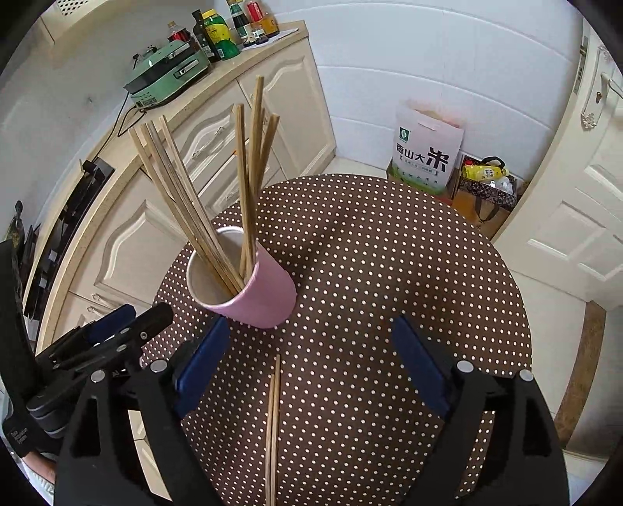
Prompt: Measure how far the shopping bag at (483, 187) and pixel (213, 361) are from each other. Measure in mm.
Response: 939 mm.

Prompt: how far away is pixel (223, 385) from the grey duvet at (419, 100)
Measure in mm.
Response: I don't see any grey duvet in this image.

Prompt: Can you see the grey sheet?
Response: No.

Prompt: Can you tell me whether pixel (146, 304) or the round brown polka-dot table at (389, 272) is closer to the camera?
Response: The round brown polka-dot table at (389, 272).

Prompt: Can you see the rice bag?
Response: Yes.

